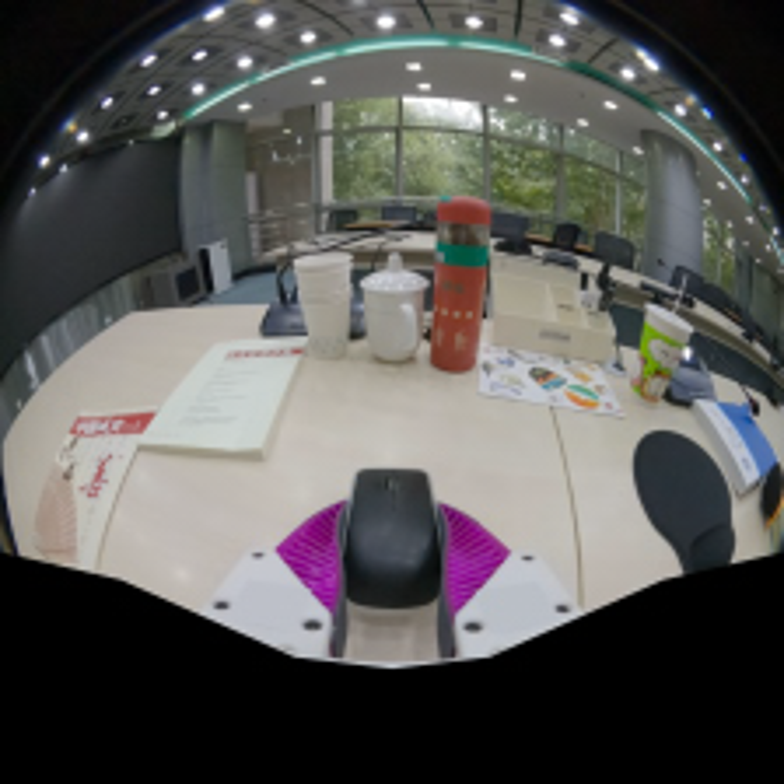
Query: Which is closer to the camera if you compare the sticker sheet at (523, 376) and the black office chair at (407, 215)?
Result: The sticker sheet
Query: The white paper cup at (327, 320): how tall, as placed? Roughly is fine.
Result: 86 millimetres
